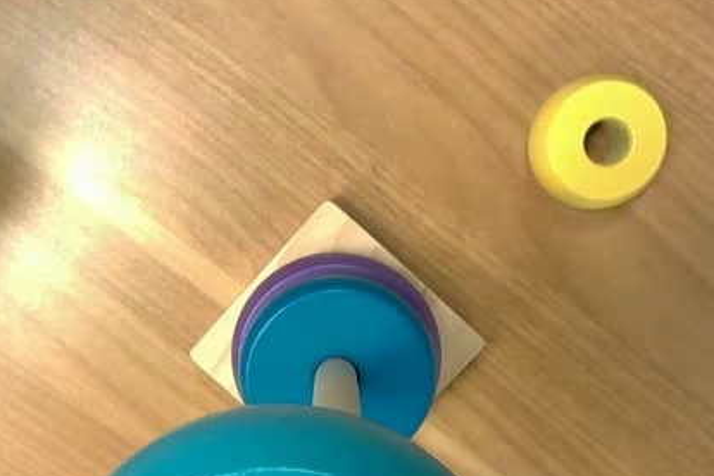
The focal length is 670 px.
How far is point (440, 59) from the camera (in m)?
0.260
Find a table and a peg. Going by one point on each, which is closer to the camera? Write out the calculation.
Table: at (701, 359), depth: about 27.5 cm
Peg: at (338, 385), depth: about 20.3 cm
Depths: 20.3 < 27.5
Closer: peg
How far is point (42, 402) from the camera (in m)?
0.297
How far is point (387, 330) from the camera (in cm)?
22.2
